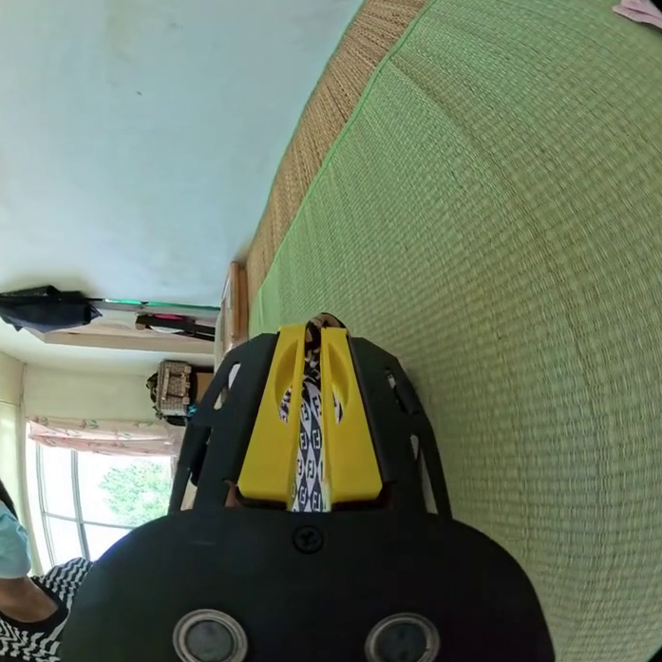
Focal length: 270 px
How far do you reckon pixel (306, 271) is from pixel (409, 286)?
[A] 60.9 centimeters [B] 28.2 centimeters
-> B
What is the distance between pixel (475, 423) and pixel (167, 457), measured point to point?
[A] 366.3 centimeters [B] 204.2 centimeters
-> A
How far does the camera sit from pixel (167, 457)?
[A] 166.3 centimeters [B] 443.6 centimeters [C] 271.6 centimeters
-> C
Estimate the distance between the camera and pixel (187, 234).
[A] 181.4 centimeters [B] 91.0 centimeters
-> B
Say the depth of pixel (255, 322).
[A] 177.1 centimeters [B] 21.4 centimeters [C] 43.2 centimeters [D] 87.5 centimeters
-> D
